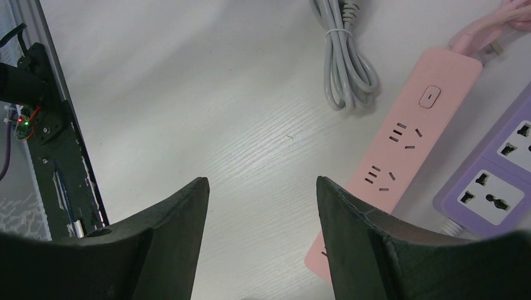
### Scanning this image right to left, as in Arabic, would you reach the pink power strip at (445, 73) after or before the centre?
before

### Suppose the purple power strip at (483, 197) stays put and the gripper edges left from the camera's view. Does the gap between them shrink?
no

